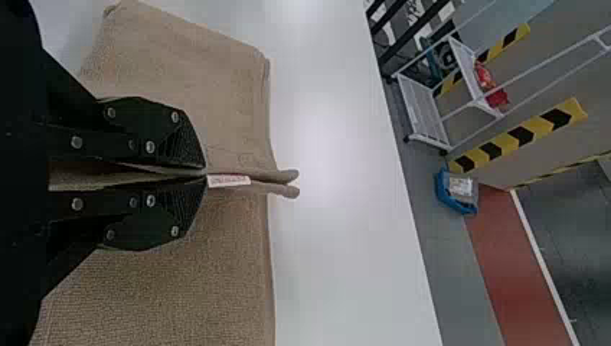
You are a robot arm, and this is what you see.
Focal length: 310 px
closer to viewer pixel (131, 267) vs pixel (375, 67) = Pixel (131, 267).
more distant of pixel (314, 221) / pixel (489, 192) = Pixel (489, 192).
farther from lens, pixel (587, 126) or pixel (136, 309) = Pixel (587, 126).
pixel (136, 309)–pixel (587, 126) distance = 234.0 centimeters.
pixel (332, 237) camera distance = 35.6 centimeters.
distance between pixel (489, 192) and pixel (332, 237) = 249.3 centimeters.
